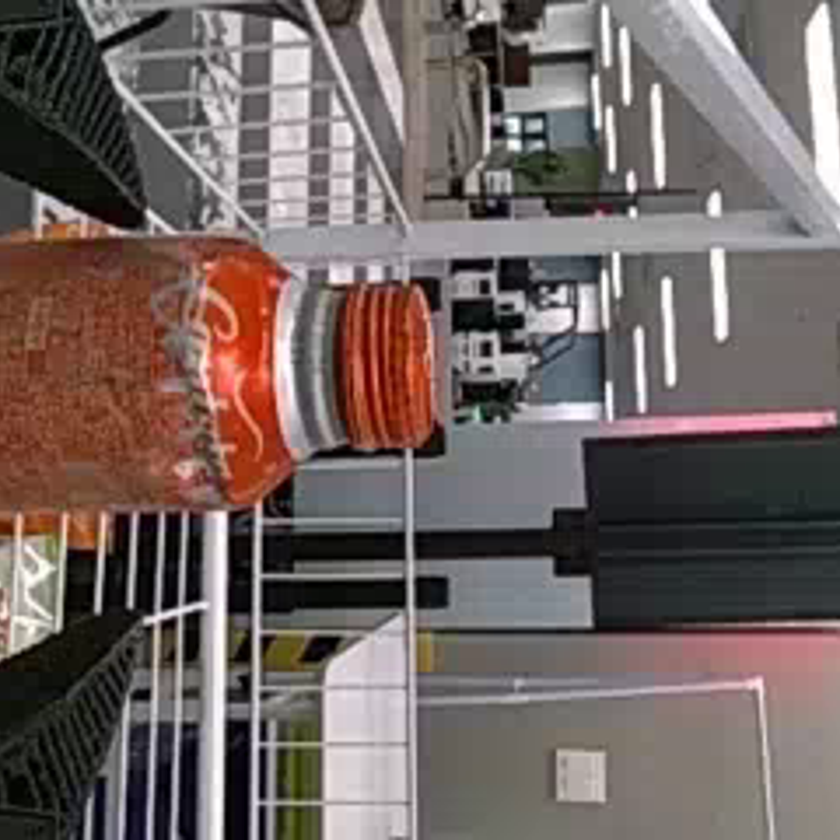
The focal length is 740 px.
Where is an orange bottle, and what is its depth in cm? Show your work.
Location: (71, 372)
Opposite edges: (119, 239), (125, 505)
Size in pixels = √((125 − 119)² + (505 − 239)²) = 266 px
Real size ≈ 6.0 cm
Distance from the camera = focal length × real size / size in pixels = 740 × 6.0 / 266 = 16.7 cm
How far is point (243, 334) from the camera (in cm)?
15.6
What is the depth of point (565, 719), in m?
1.81
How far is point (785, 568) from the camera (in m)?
1.23
